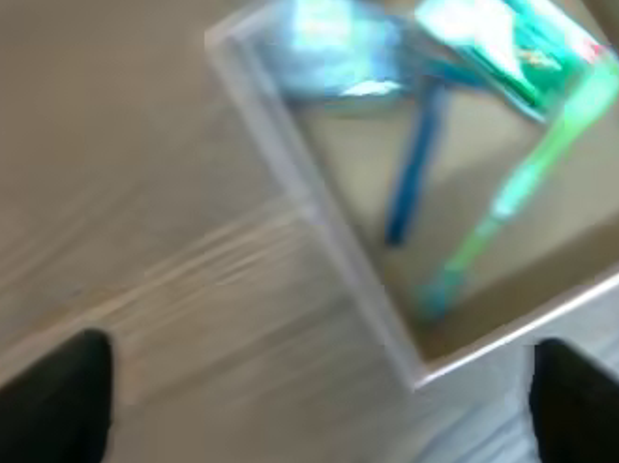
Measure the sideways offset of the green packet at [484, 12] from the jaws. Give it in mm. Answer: 89 mm to the right
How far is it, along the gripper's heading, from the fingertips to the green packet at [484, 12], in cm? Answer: 27.0 cm
